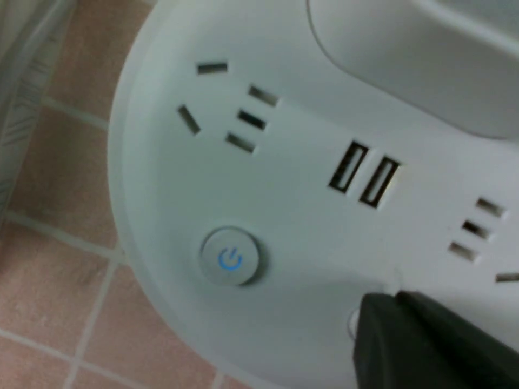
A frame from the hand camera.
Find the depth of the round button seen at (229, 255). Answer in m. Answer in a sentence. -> The z-distance from the camera to the round button seen at (229, 255) is 0.126 m.
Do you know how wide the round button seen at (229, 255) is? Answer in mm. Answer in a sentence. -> To grasp the round button seen at (229, 255), the gripper must open about 15 mm.
